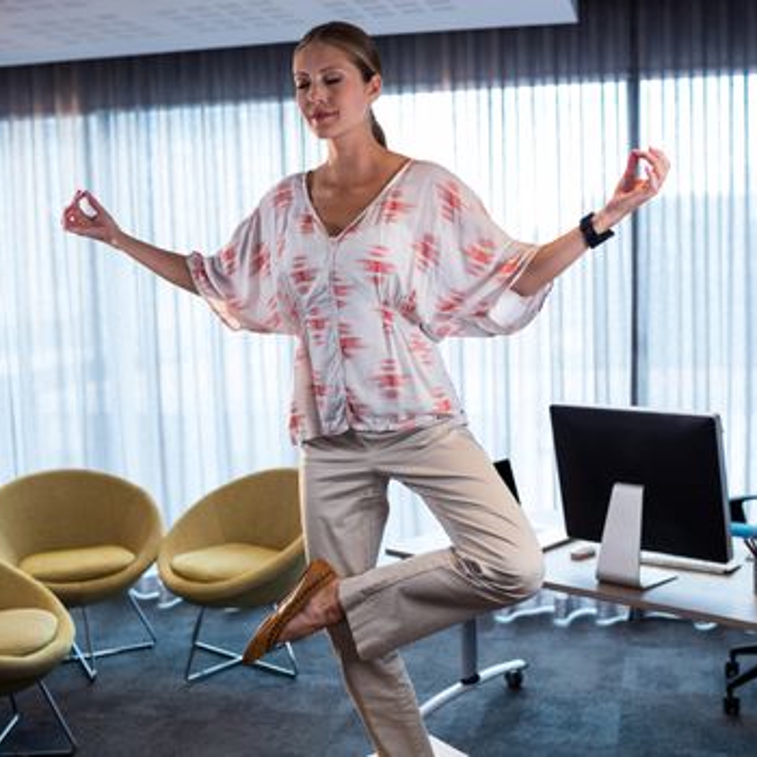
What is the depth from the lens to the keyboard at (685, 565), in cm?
375.7
